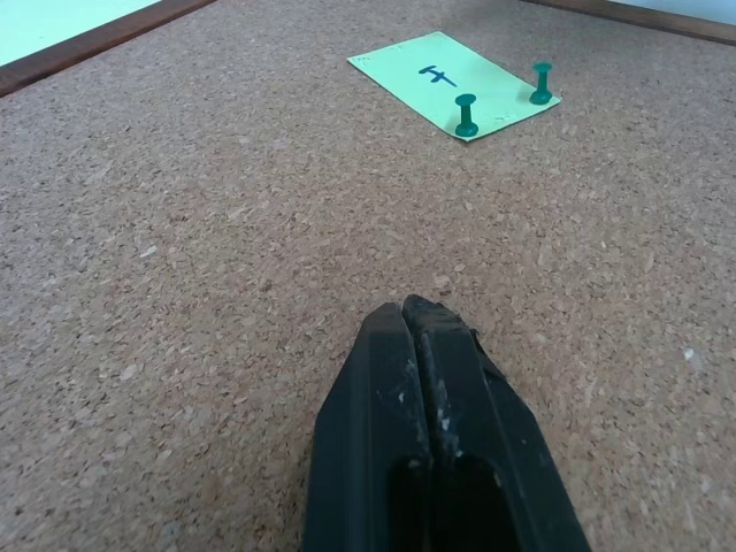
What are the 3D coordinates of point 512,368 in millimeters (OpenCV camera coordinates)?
(32, 20, 100)

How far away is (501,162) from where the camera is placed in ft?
0.487

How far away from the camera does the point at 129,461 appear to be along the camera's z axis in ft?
0.287

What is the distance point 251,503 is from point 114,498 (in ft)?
0.084

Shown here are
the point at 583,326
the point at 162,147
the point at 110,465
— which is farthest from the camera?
the point at 162,147

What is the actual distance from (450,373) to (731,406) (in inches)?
2.81

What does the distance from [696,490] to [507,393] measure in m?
0.046

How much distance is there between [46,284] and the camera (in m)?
0.115

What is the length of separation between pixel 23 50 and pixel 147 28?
53 millimetres

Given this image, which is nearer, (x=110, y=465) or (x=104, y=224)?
(x=110, y=465)

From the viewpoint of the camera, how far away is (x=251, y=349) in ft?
0.338

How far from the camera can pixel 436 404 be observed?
0.211 feet

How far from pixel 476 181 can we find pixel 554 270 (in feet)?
0.131

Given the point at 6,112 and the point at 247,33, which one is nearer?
the point at 6,112

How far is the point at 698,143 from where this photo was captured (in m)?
0.157

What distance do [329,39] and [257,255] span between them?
13.5 cm

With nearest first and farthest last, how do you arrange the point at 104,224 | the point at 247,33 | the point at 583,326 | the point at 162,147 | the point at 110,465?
the point at 110,465, the point at 583,326, the point at 104,224, the point at 162,147, the point at 247,33

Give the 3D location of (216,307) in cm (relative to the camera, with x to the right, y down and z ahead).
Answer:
(-3.7, 0.7, 11.0)

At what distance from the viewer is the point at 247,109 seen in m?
0.167

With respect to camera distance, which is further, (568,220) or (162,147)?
(162,147)

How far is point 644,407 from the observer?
9.5 cm

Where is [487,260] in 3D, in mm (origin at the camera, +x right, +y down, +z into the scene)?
(32, -5, 121)

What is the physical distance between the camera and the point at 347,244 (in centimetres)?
12.4
